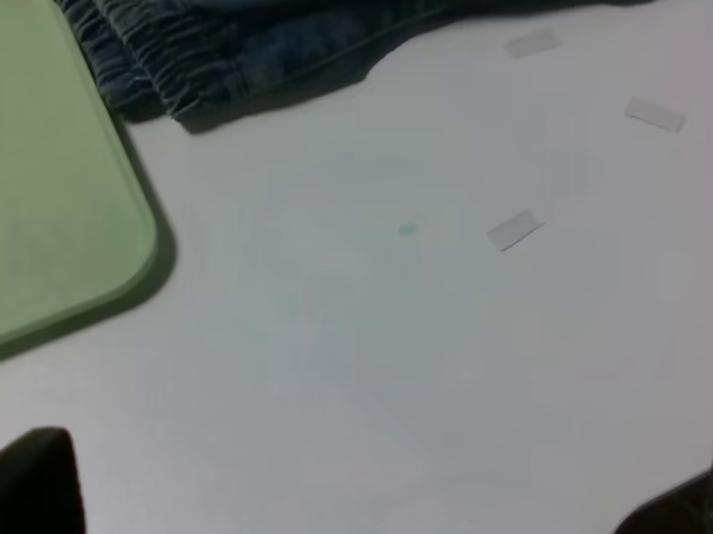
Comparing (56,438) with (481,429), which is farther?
(481,429)

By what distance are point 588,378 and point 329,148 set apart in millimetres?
154

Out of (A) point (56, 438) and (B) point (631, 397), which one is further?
(B) point (631, 397)

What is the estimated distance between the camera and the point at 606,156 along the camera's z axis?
39.3cm

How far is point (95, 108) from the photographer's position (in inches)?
15.69

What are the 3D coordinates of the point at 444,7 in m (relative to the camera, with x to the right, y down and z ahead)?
(0.045, -0.133, 0.428)

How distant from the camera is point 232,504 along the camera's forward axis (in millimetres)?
298

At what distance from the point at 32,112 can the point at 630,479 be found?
0.308 meters

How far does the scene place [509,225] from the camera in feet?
1.205

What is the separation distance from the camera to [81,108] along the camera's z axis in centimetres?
39.8

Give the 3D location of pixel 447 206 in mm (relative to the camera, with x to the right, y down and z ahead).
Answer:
(41, -27, 370)

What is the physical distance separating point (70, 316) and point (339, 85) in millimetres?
170

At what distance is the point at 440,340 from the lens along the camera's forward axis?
336mm

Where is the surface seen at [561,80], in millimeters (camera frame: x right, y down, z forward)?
(102, -93, 417)

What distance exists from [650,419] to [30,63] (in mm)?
327

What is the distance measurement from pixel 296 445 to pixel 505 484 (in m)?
0.079

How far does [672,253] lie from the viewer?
367mm

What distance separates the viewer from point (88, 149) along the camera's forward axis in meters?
0.385

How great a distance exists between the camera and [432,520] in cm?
30.1

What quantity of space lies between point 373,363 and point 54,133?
187 mm
